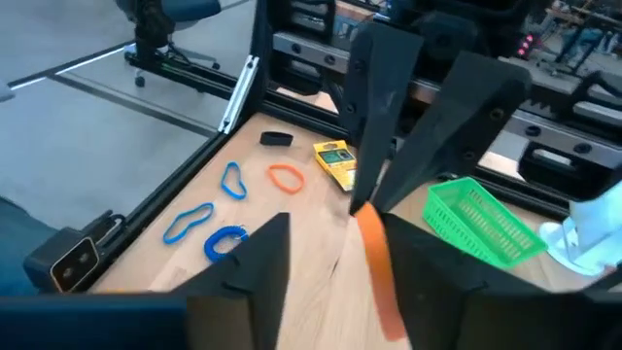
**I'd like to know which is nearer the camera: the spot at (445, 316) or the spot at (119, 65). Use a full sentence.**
Of the spot at (445, 316) and the spot at (119, 65), the shallower in depth is the spot at (445, 316).

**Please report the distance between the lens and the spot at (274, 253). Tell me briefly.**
The spot at (274, 253) sits 7.6cm from the camera.

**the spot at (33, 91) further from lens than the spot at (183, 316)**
Yep.

